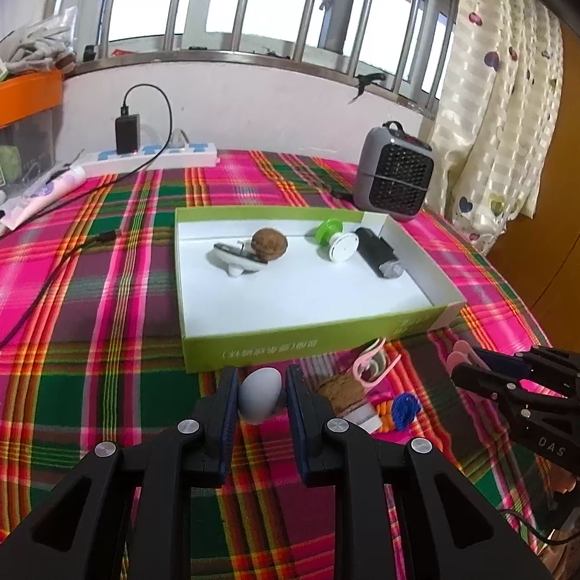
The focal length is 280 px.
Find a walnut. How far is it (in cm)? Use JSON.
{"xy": [269, 244], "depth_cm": 23.2}
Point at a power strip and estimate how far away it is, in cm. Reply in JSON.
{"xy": [197, 154], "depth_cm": 38.7}
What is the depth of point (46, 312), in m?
0.17
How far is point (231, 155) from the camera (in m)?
0.47
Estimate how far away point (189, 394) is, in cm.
15.3
